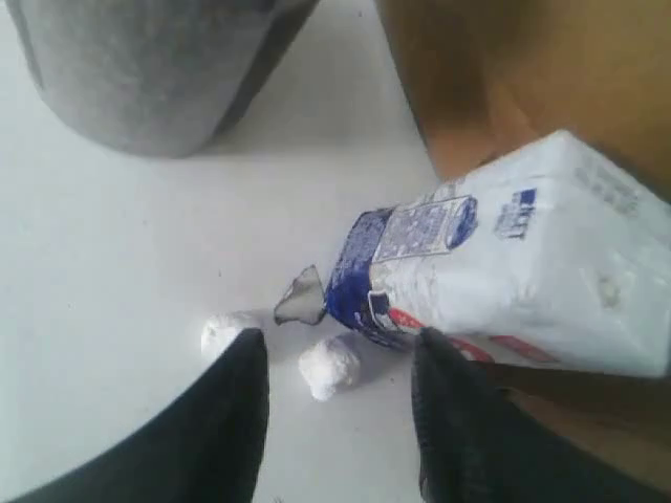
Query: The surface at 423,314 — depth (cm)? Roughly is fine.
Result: 14
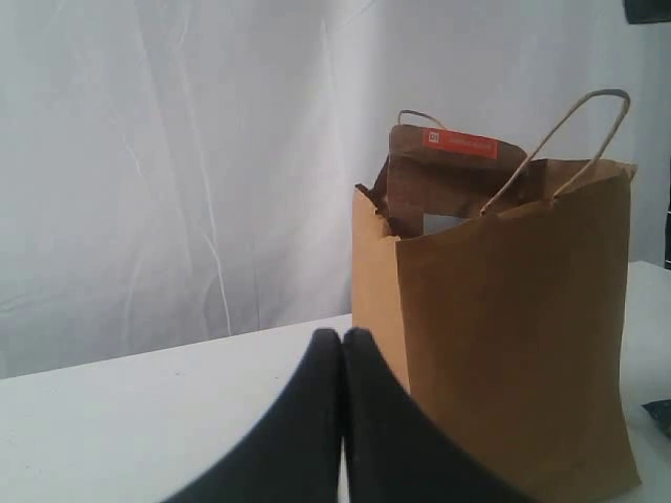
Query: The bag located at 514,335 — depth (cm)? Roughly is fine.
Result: 30
